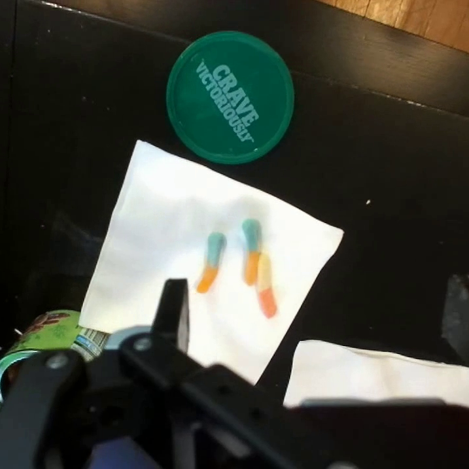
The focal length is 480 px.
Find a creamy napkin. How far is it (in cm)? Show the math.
Location: (182, 201)
Endpoints: (108, 232), (304, 298)
Size in pixels = √((304 - 108)² + (298 - 232)²) = 207 px
Real size ≈ 16.7 cm
Distance from the camera = focal length · real size / size in pixels = 480 · 16.7 / 207 = 38.7 cm
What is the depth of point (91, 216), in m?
0.38
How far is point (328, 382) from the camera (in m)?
0.42
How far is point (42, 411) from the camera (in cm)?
9.0
